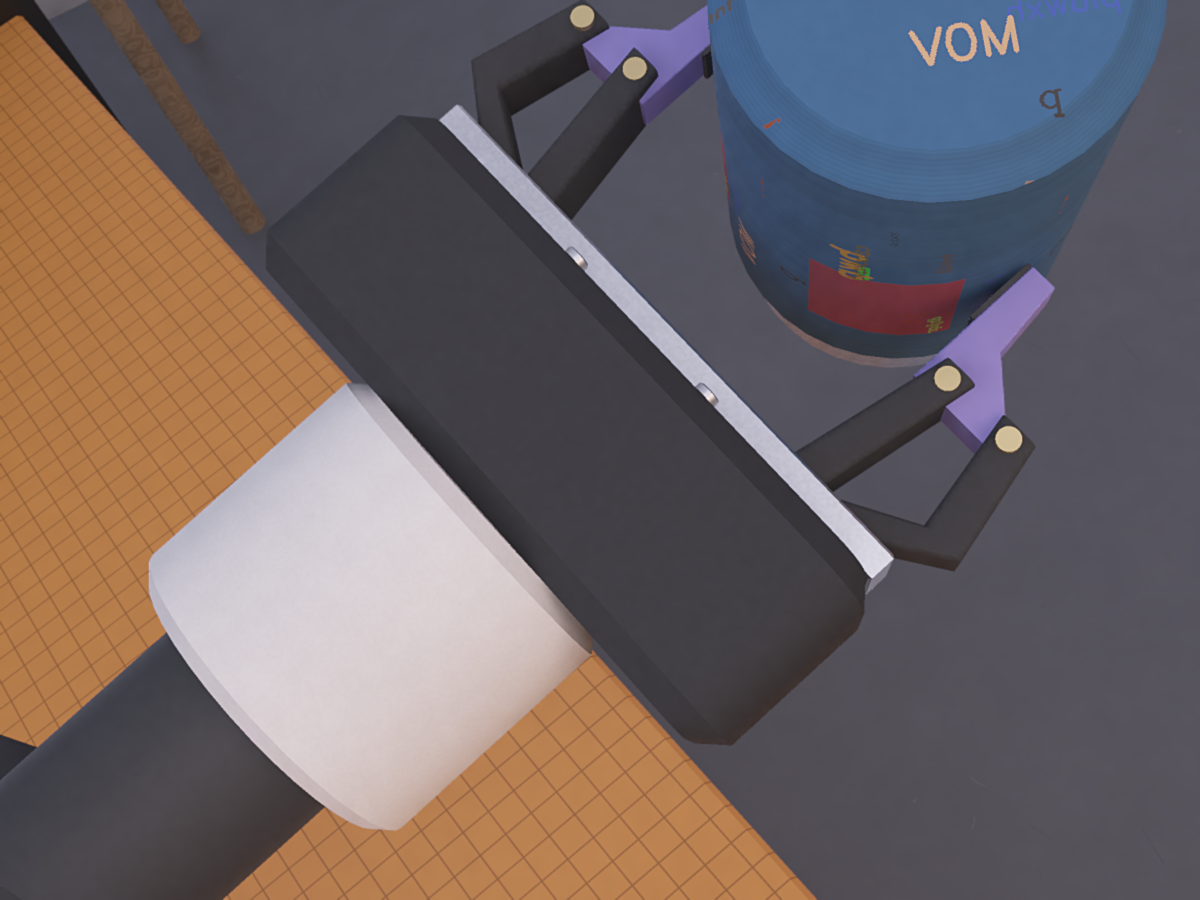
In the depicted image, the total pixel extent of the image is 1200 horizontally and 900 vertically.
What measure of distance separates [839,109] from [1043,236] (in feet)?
0.185

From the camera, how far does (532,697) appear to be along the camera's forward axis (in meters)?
0.281

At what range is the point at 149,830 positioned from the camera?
0.883ft

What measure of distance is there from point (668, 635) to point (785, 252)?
0.078 metres

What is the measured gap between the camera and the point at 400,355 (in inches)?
10.79

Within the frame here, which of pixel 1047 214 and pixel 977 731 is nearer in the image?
pixel 1047 214

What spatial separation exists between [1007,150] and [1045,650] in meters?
1.021

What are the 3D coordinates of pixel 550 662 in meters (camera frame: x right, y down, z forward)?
(-0.009, 0.037, 0.276)

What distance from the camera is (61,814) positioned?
0.270 metres

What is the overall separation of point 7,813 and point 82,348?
420mm

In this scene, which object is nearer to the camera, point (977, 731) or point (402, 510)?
point (402, 510)

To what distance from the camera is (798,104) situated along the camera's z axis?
0.242 m

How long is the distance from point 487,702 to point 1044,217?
12.4 cm

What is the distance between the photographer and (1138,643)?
1.183 m

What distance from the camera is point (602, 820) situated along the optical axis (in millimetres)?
479

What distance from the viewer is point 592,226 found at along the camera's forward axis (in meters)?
1.588

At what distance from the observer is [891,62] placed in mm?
241

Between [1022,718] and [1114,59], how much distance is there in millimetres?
1000

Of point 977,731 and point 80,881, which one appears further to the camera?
point 977,731

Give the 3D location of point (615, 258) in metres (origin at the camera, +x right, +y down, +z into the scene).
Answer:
(0.015, -0.187, 1.555)

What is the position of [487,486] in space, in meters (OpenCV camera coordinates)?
(-0.019, 0.006, 0.269)
